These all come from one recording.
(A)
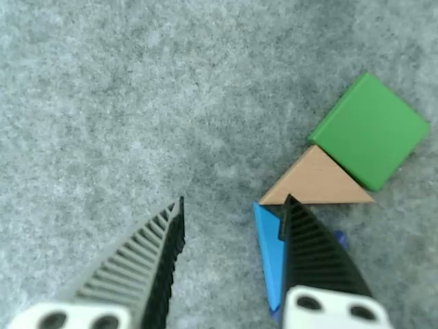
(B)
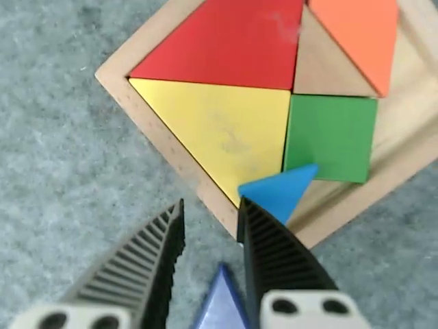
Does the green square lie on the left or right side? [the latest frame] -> right
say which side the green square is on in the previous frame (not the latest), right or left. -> right
